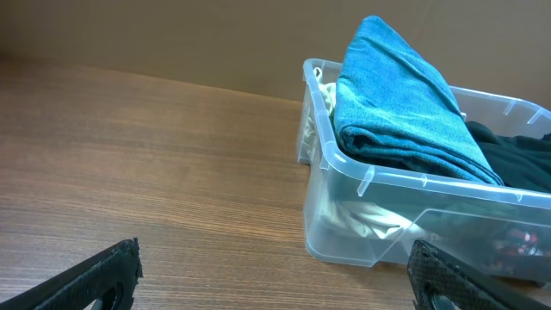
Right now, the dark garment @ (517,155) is 394 mm from the gripper tips.
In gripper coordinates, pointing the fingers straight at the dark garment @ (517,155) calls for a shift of 302 mm right and 79 mm down.
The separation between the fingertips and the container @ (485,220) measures 238 mm.
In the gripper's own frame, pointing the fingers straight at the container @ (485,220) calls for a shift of 184 mm right and 86 mm down.
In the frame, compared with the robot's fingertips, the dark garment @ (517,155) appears higher.
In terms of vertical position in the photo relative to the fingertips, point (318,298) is further down.
